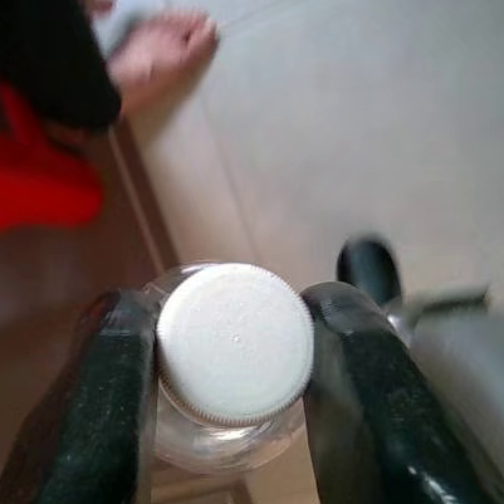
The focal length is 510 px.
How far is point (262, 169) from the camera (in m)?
0.644
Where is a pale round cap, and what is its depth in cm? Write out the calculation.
Position in the image: (235, 326)
Edge pixels: (235, 264), (235, 425)
Size in the image = 425 − 264 = 161 px
Real size ≈ 2.7 cm
Distance from the camera = focal length × real size ÷ size in the image = 510 × 2.7 ÷ 161 = 8.6 cm
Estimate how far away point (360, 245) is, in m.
0.623
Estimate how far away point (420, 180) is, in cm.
60.3
